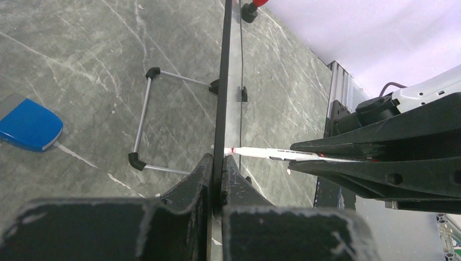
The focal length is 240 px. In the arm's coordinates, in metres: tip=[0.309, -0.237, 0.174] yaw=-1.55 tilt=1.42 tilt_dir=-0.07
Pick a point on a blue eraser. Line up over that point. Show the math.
Blue eraser: at (27, 125)
Where the gripper would land: (149, 205)
Offset right in the picture ≈ -0.135 m
Offset up in the picture ≈ 0.057 m
Picture right, in the arm's axes = (cos(yaw), sin(yaw)) = (cos(-1.55), sin(-1.55)) = (0.021, -1.000)
Picture up, in the arm's axes = (-sin(yaw), cos(yaw)) = (1.000, 0.021)
Move = offset right × picture right + offset up × picture up = -0.135 × (0.021, -1.000) + 0.057 × (1.000, 0.021) = (0.054, 0.136) m
Goal = tip + move = (0.309, -0.237) + (0.054, 0.136) = (0.363, -0.101) m
Distance to move = √(0.054² + 0.136²) = 0.146 m
Already lined up (within 0.02 m)? 0.146 ≥ 0.02, so no
